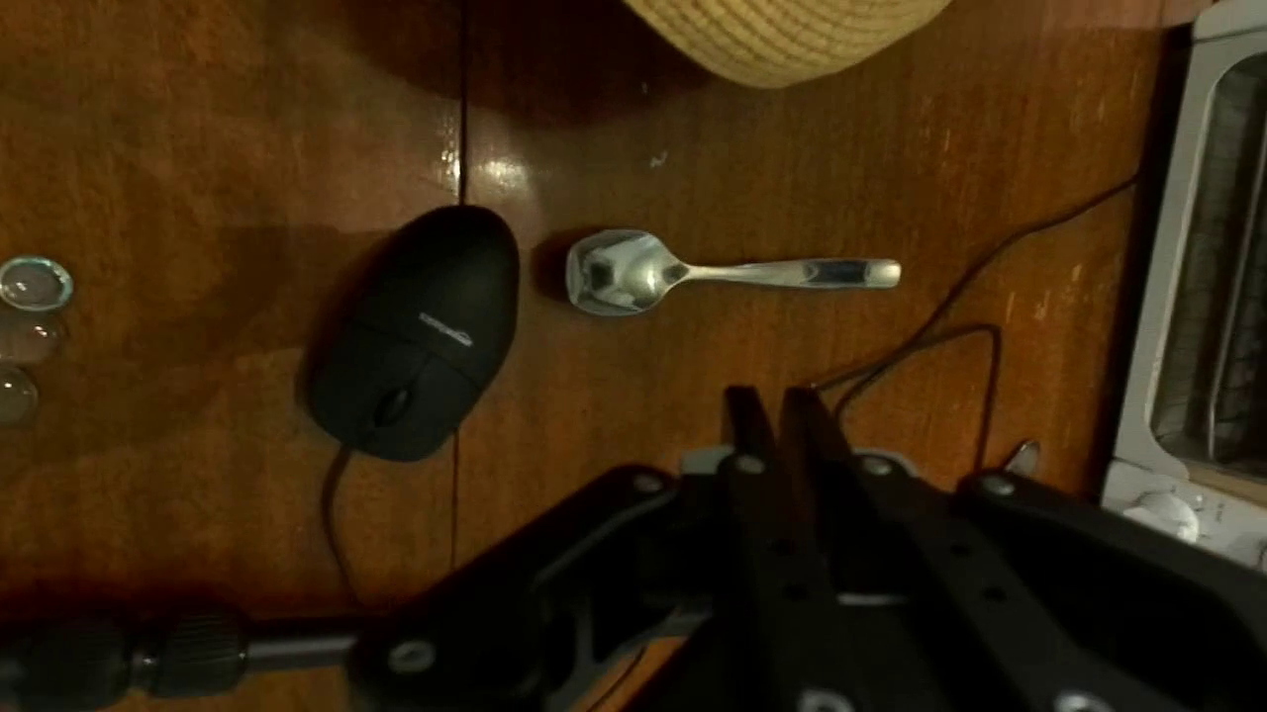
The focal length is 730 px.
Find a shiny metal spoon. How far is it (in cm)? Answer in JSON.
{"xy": [627, 270], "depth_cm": 30.6}
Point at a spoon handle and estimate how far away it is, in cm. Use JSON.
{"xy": [803, 273], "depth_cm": 36.6}
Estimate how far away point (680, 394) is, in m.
0.365
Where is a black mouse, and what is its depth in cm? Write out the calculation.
Location: (411, 357)
Edge pixels: (348, 445), (502, 221)
Size in the image = √((502 − 348)² + (445 − 221)²) = 272 px
Actual size ≈ 10.6 cm
Distance = focal length × actual size ÷ size in the image = 730 × 10.6 ÷ 272 = 28.4 cm
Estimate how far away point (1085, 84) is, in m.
0.465
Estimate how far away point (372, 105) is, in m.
0.274
